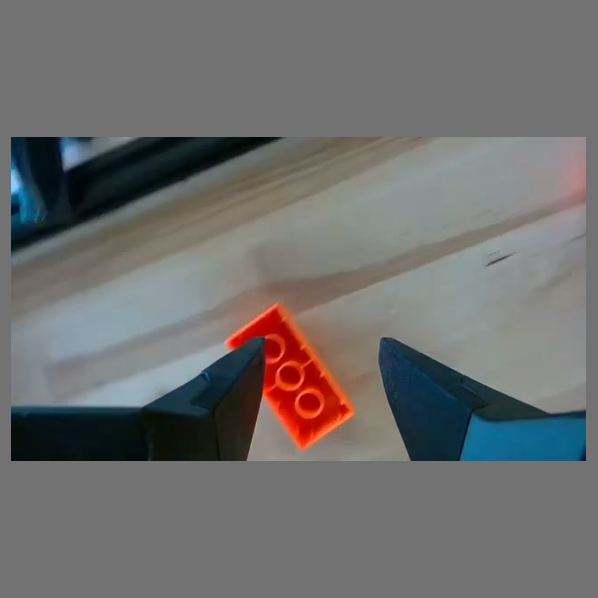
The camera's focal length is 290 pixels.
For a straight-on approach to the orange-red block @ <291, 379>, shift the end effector 1.4 centimeters to the left and 2.8 centimeters down.
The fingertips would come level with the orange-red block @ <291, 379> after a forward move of 2.3 centimeters.
